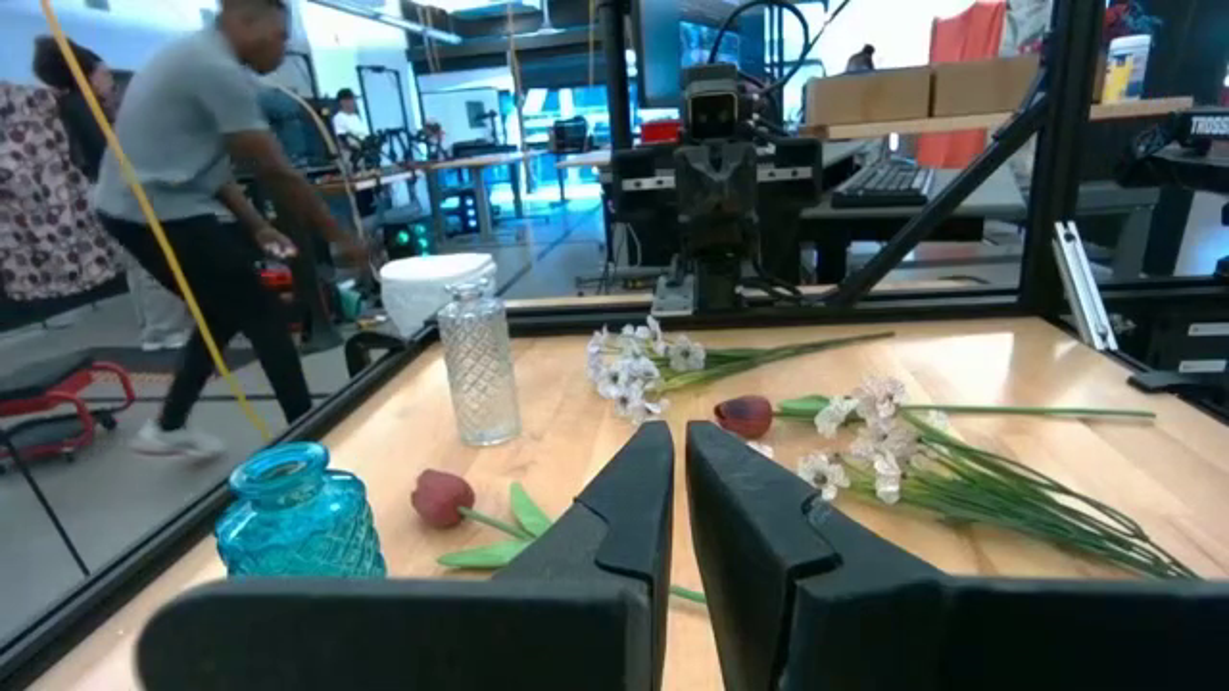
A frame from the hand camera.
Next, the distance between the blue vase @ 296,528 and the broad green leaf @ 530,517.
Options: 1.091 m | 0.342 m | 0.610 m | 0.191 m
0.191 m
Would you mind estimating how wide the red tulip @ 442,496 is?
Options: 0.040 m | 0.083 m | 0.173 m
0.040 m
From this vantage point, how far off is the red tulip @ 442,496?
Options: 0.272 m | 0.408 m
0.408 m
